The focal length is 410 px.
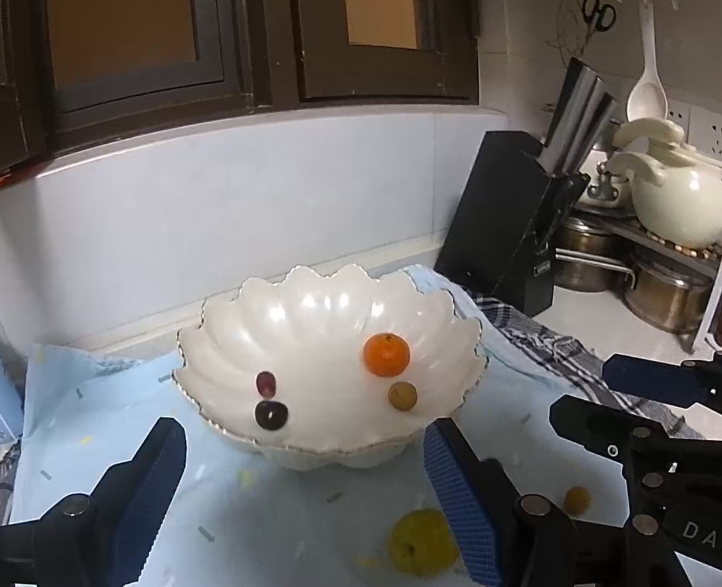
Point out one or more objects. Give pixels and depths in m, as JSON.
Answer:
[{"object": "blue cloth", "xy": [243, 565], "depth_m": 0.231}, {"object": "yellow fruit", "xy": [420, 541], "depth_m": 0.221}]

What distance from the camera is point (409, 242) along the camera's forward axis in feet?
2.018

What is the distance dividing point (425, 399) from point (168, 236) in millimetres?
310

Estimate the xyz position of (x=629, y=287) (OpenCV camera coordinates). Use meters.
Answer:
(0.426, -0.016, 0.549)

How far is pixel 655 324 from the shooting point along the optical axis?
0.506 meters

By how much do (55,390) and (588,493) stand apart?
52.0cm

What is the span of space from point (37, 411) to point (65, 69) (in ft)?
1.389

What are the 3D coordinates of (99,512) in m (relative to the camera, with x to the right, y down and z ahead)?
(-0.050, 0.043, 0.060)

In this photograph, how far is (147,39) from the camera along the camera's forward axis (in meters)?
0.417

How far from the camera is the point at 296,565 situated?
0.774 feet

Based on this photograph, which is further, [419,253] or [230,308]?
[419,253]

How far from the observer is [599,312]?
0.548 meters

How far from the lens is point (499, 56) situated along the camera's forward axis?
1.992 ft

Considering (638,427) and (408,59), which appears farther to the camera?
(408,59)

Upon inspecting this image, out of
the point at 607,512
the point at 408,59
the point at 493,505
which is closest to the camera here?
the point at 493,505

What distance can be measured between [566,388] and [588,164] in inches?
13.61

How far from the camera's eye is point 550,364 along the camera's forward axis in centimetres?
44.1

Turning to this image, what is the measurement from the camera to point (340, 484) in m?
0.301
